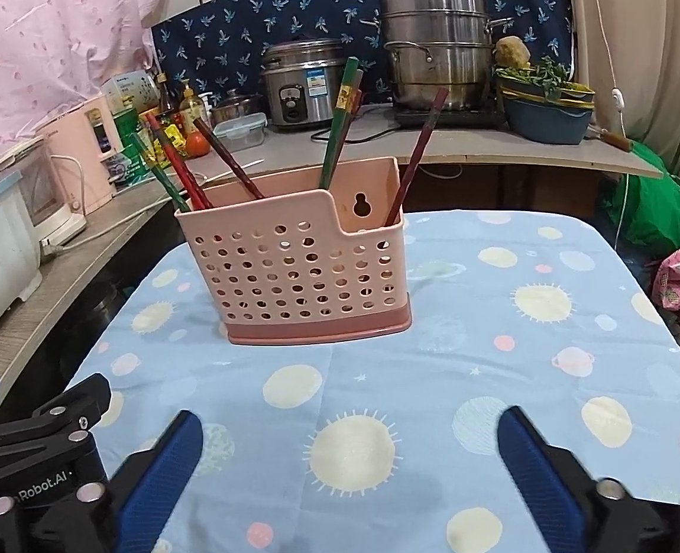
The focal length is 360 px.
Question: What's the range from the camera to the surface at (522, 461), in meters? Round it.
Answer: 0.08 m.

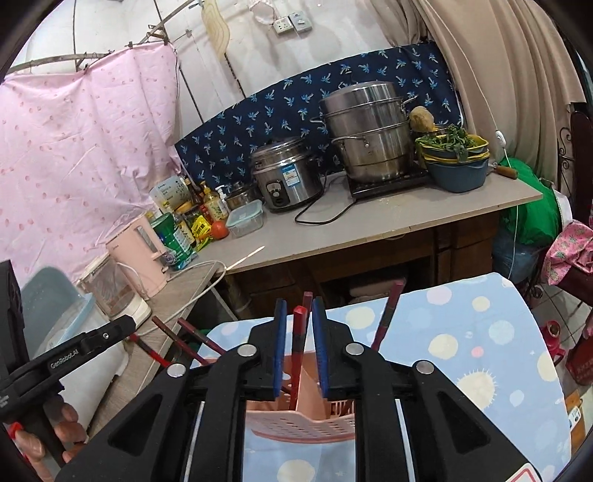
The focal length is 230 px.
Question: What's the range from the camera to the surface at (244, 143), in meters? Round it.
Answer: 1.03 m.

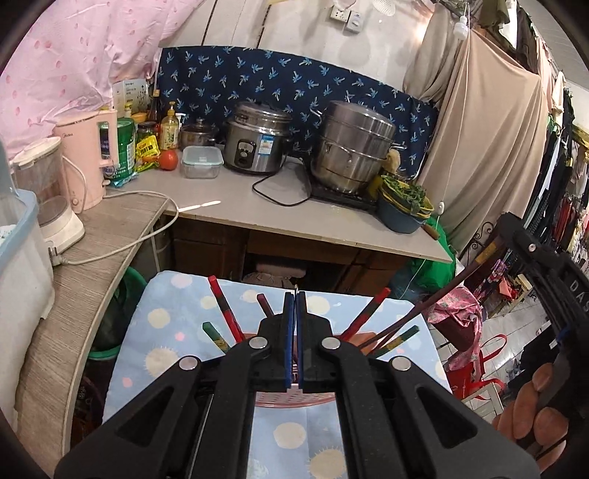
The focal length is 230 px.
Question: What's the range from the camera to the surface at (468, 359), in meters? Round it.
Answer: 0.85 m.

